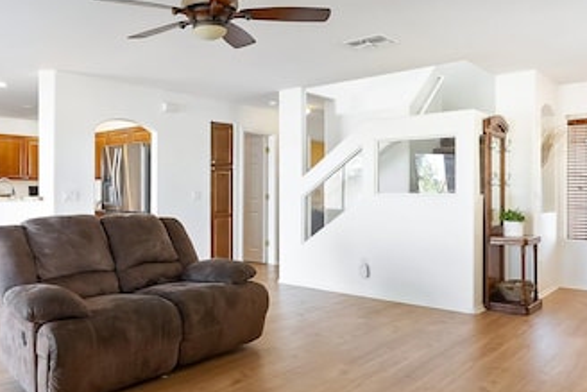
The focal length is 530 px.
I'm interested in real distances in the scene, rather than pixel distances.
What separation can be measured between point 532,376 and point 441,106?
4.02 m

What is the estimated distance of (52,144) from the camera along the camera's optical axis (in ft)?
16.2

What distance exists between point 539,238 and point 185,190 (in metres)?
3.81

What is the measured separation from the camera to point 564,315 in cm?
524

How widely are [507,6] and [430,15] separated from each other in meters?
0.46

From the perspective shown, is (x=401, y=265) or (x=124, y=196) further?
(x=124, y=196)

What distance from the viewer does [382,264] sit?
5.73 metres

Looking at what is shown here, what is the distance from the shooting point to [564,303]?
5.79m

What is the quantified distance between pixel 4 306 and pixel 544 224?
17.6ft

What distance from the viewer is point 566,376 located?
11.8ft

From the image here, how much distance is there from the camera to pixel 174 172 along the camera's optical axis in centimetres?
640

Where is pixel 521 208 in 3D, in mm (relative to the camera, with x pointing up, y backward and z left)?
(-122, -5989, -2283)

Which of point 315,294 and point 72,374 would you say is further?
point 315,294

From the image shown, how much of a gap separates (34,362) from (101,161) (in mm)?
6170

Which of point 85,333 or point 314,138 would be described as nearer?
point 85,333

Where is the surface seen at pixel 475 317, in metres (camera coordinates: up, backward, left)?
(-1.07, -5.06, -1.55)

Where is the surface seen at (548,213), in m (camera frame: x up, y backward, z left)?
(-0.18, -6.19, -2.62)

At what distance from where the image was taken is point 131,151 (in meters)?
7.40

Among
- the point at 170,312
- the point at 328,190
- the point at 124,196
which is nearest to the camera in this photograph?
the point at 170,312

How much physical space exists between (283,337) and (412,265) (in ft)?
6.18

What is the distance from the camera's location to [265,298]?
12.5 ft

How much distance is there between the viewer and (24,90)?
5.86 m

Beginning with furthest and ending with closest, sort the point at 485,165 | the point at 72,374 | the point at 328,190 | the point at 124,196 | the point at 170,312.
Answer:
the point at 124,196
the point at 328,190
the point at 485,165
the point at 170,312
the point at 72,374
